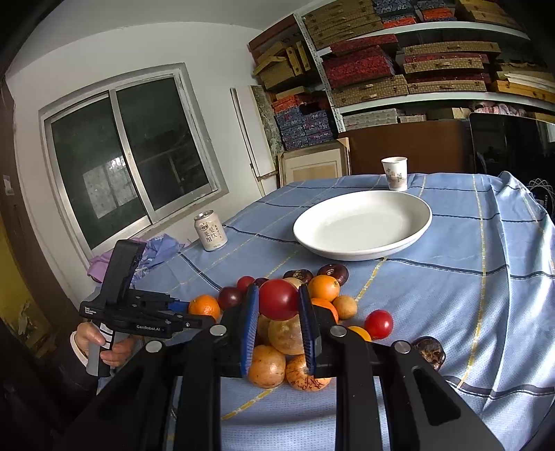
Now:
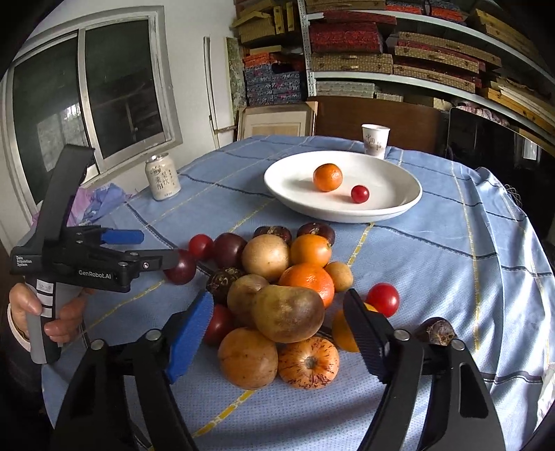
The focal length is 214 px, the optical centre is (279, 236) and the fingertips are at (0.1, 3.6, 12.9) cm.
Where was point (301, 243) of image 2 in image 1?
[314, 283]
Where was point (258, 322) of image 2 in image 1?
[271, 339]
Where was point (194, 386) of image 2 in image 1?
[228, 387]
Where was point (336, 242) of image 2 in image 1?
[350, 278]
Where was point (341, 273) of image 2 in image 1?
[345, 304]
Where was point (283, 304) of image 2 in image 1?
[284, 325]
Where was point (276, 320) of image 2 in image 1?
[279, 336]
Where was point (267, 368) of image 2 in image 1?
[274, 370]
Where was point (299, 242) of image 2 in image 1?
[313, 282]
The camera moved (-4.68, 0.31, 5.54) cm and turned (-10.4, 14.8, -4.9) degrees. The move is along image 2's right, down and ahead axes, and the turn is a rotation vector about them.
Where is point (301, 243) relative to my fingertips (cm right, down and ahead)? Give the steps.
In image 1: (314, 283)
Lens distortion: small
Without the rotation = (314, 283) rotated by (10.4, -14.8, 4.9) degrees = (256, 243)
Shift in x = 256 - 301 = -45 px
Pixels from centre = 256 - 279 = -23 px
Depth = (focal length * move right - pixels from centre * move ahead) / shift = (214 * (-4.68) - (-23) * 5.54) / (-45) = (-1001.52 - (-127.42)) / (-45) = -874.1 / (-45) = 19.4 cm
Right of the camera = (x - centre x) * depth / focal length = (301 - 279) * 19.4 / 214 = 2.0 cm
Down from the camera = (y - centre y) * depth / focal length = (243 - 236) * 19.4 / 214 = 0.6 cm
From the fingertips = (right, down, depth) - fingertips = (2.0, 0.6, 19.4) - (0.1, 3.6, 12.9) = (1.9, -3.0, 6.5) cm
Between the fingers? no
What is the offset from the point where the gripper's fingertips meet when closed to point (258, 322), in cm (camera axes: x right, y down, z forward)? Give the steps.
In image 1: (271, 339)
Lens distortion: small
Without the rotation = (271, 339) rotated by (10.4, -14.8, 4.9) degrees = (209, 295)
Shift in x = 209 - 258 = -49 px
Pixels from centre = 209 - 279 = -70 px
Depth = (focal length * move right - pixels from centre * move ahead) / shift = (214 * (-4.68) - (-70) * 5.54) / (-49) = (-1001.52 - (-387.8)) / (-49) = -613.72 / (-49) = 12.5 cm
Right of the camera ≈ -1.2 cm
Down from the camera ≈ 5.3 cm
From the fingertips = (right, down, depth) - fingertips = (-1.2, 5.3, 12.5) - (0.1, 3.6, 12.9) = (-1.3, 1.7, -0.4) cm
Between the fingers? maybe
